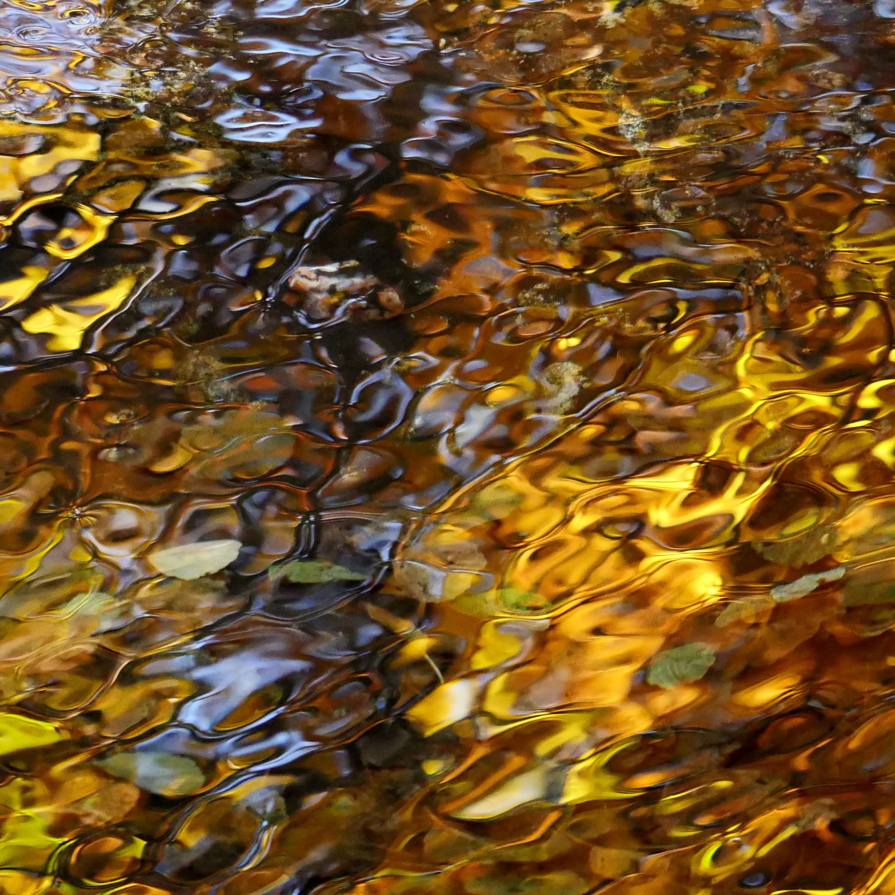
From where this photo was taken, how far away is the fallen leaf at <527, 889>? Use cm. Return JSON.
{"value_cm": 79.3}
